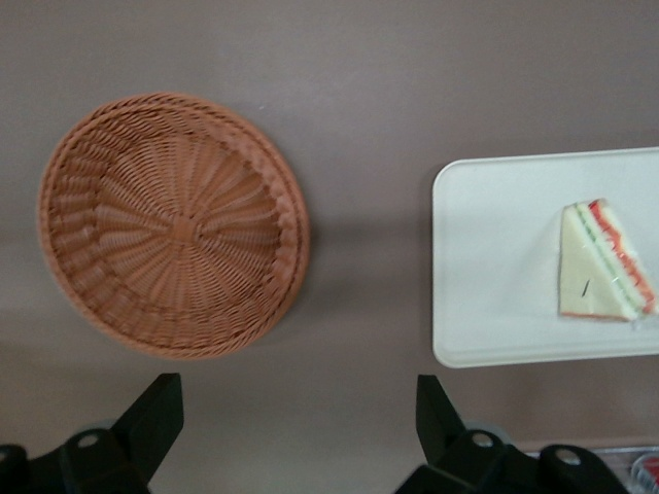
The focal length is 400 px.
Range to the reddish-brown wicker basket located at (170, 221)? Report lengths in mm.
472 mm
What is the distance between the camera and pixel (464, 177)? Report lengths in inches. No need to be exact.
19 in
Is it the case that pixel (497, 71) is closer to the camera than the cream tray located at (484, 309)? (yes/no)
Yes
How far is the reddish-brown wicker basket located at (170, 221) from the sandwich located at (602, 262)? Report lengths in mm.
492 mm
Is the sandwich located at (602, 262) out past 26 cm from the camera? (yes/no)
Yes
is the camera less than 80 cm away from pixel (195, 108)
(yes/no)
Yes
